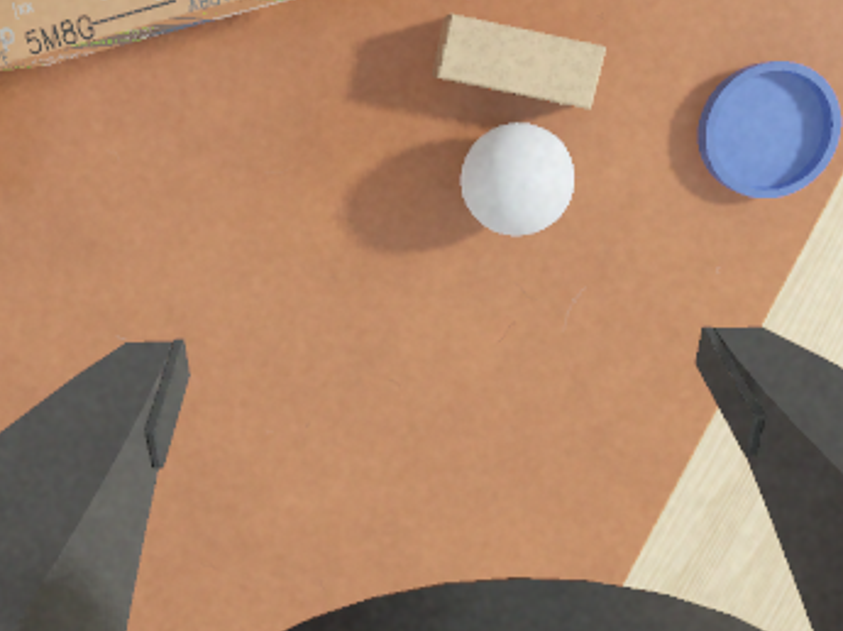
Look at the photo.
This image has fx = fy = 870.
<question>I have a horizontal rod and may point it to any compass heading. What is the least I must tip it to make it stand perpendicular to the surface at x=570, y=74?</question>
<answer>90 deg</answer>
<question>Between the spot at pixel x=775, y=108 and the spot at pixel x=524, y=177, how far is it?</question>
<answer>4.6 inches</answer>
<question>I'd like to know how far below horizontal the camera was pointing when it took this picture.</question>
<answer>73 deg</answer>
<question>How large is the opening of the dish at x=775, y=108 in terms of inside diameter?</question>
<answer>1.8 inches</answer>
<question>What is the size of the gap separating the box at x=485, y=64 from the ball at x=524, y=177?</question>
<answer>0.4 inches</answer>
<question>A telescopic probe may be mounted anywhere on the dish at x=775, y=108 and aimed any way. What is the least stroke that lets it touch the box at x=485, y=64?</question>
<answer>2.0 inches</answer>
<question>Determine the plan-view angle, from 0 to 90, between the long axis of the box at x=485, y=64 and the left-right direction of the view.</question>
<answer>12 deg</answer>
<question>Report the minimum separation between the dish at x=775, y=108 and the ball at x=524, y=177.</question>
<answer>2.3 inches</answer>
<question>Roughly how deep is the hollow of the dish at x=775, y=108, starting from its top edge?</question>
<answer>0.3 inches</answer>
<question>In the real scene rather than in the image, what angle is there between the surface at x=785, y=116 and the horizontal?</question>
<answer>0 deg</answer>
